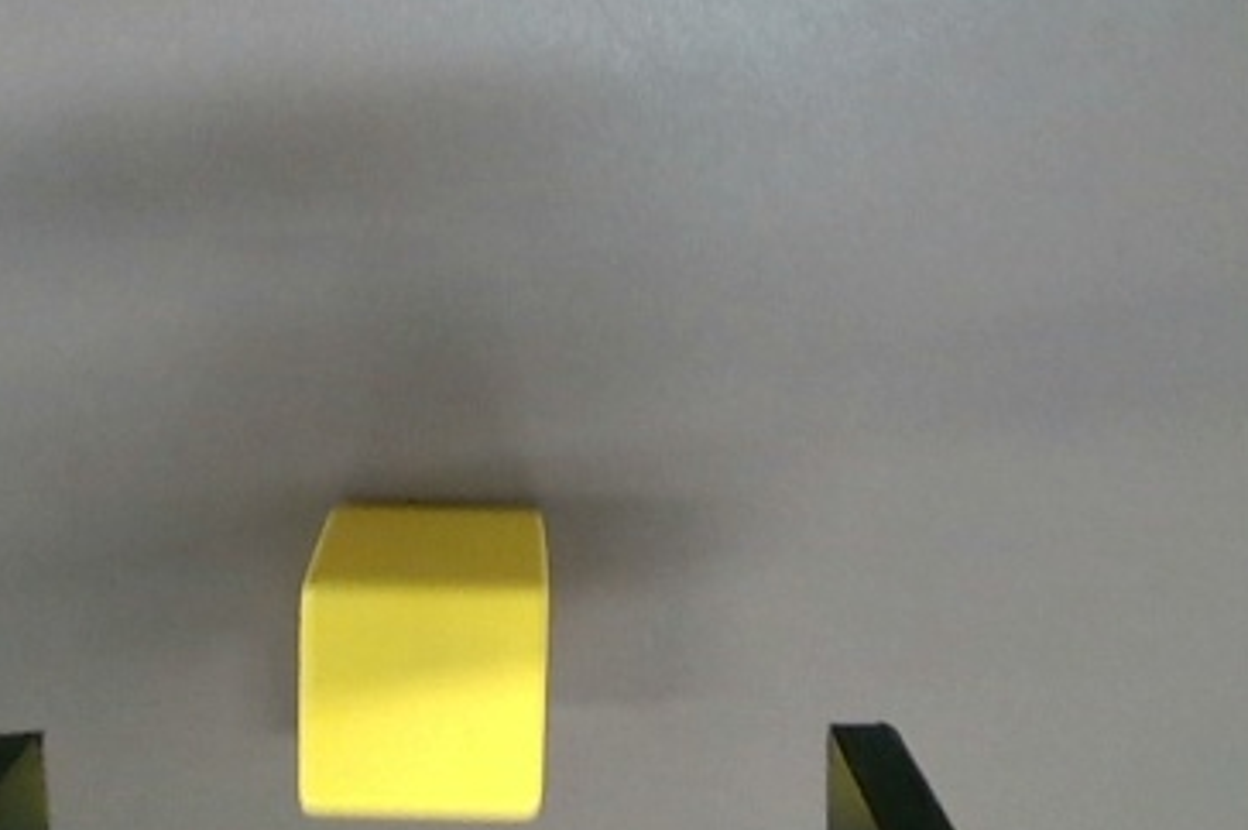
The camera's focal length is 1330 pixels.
Would you mind estimating how wide the block at pixel (423, 660) is, in cm?
The estimated width of the block at pixel (423, 660) is 4.9 centimetres.
I want to know how far the block at pixel (423, 660) is from the camera. Use cm.
The block at pixel (423, 660) appears at a camera distance of 26.4 centimetres.
